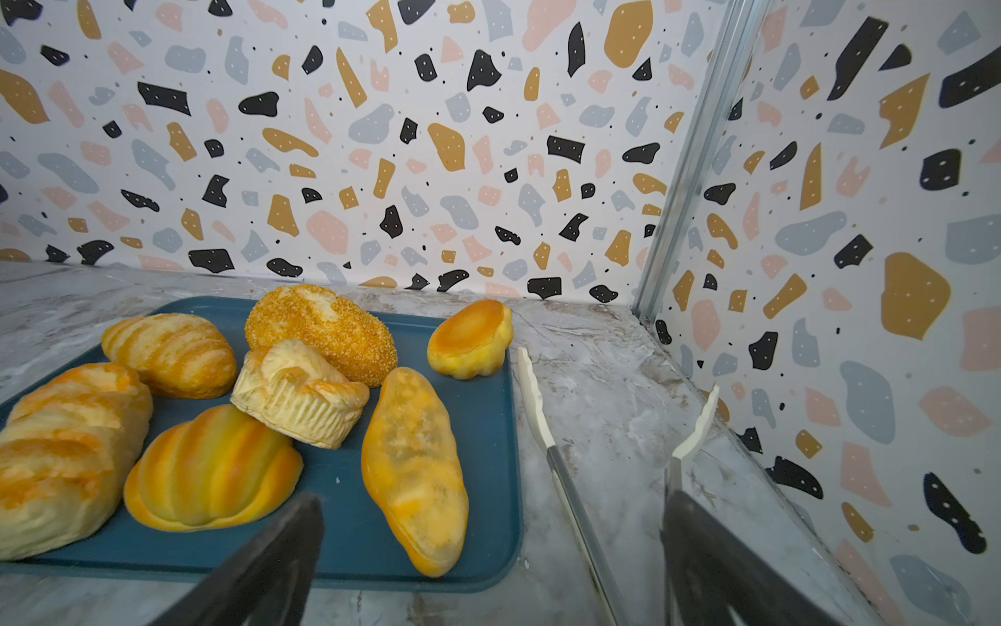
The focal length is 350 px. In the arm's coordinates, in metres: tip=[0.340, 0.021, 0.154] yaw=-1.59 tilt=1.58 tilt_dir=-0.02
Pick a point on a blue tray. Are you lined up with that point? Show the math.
Blue tray: pixel (363, 557)
Spot straight below the gripper: below the image
Error right in the image ≈ -0.060 m
Error up in the image ≈ 0.064 m
Image right, in the arm's axes = (cos(yaw), sin(yaw)) = (cos(-1.59), sin(-1.59)) = (-0.019, -1.000)
Image up, in the arm's axes = (-sin(yaw), cos(yaw)) = (1.000, -0.019)
Move = error right × image right + error up × image up = -0.060 × (-0.019, -1.000) + 0.064 × (1.000, -0.019) = (0.065, 0.059) m
Goal = tip + move = (0.340, 0.021) + (0.065, 0.059) = (0.405, 0.080) m
Length of the move = √(0.065² + 0.059²) = 0.088 m
Lined up (within 0.02 m)? 0.088 ≥ 0.02, so no
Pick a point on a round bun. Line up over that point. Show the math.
Round bun: pixel (304, 311)
Spot straight below the gripper: below the image
Error right in the image ≈ -0.155 m
Error up in the image ≈ 0.216 m
Image right, in the arm's axes = (cos(yaw), sin(yaw)) = (cos(-1.59), sin(-1.59)) = (-0.019, -1.000)
Image up, in the arm's axes = (-sin(yaw), cos(yaw)) = (1.000, -0.019)
Move = error right × image right + error up × image up = -0.155 × (-0.019, -1.000) + 0.216 × (1.000, -0.019) = (0.219, 0.151) m
Goal = tip + move = (0.340, 0.021) + (0.219, 0.151) = (0.559, 0.172) m
Length of the move = √(0.219² + 0.151²) = 0.266 m
Lined up before the move (within 0.02 m)? 0.266 ≥ 0.02, so no
